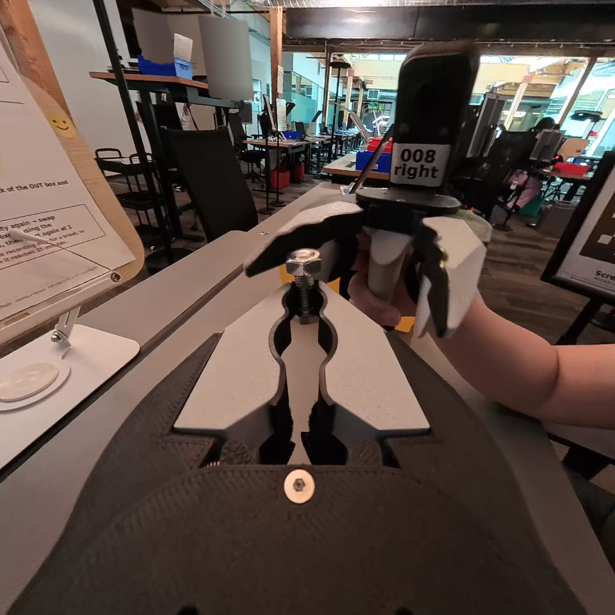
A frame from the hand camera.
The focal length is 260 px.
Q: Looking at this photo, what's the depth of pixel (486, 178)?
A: 74.8 in
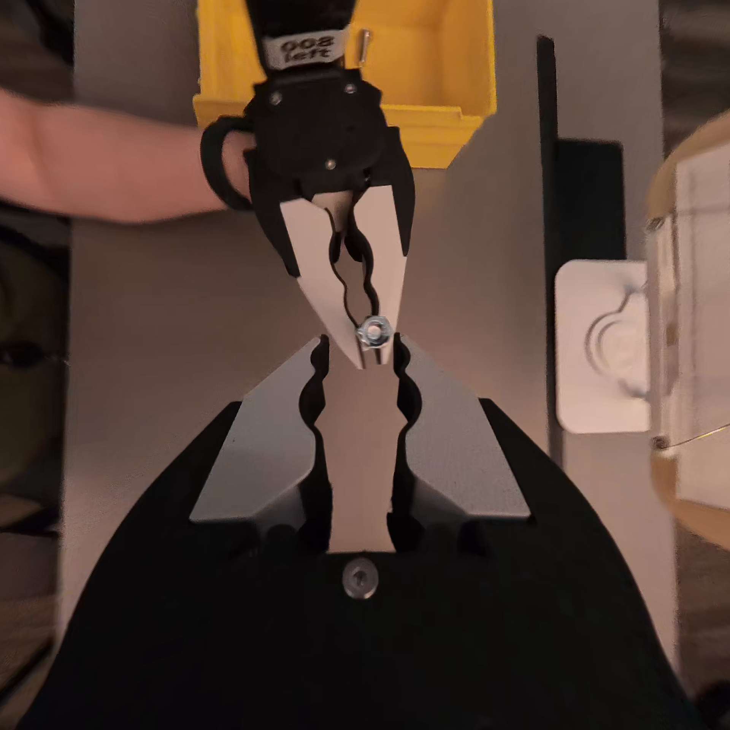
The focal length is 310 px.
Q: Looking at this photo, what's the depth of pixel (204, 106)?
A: 10.9 in
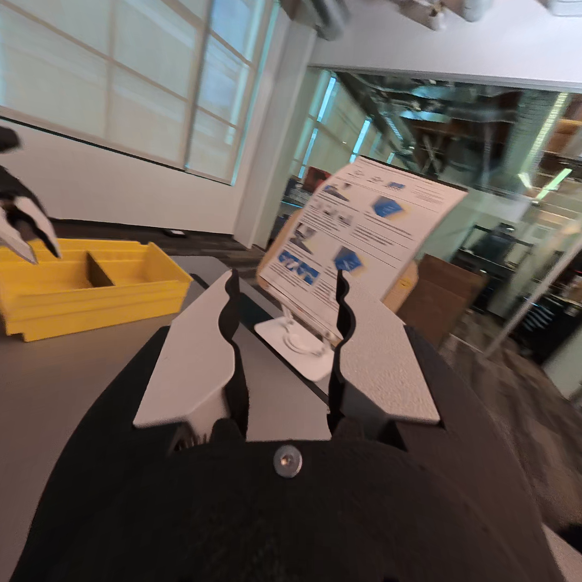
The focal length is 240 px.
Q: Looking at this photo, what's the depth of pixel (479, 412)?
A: 2.4 in
